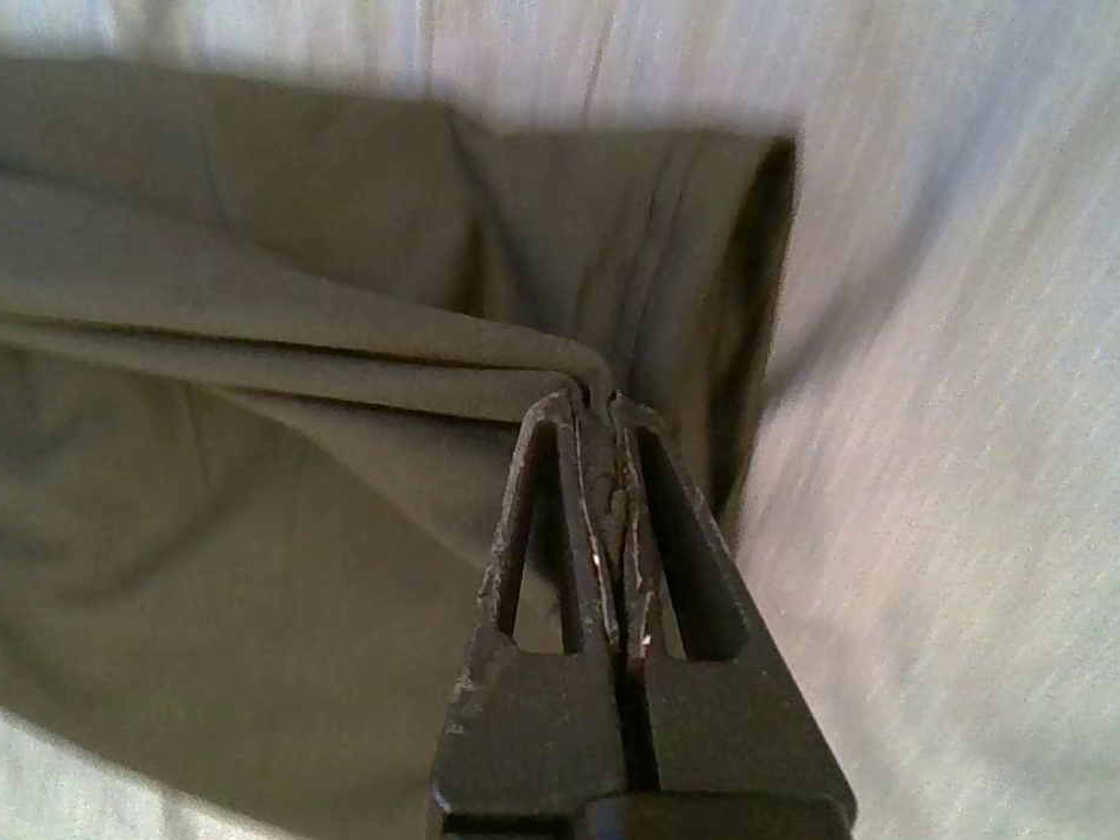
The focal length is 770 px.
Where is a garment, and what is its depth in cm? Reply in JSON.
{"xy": [179, 310], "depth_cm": 18.7}
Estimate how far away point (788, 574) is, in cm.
18.2
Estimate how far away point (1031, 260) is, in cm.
15.7
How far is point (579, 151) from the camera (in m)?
0.174
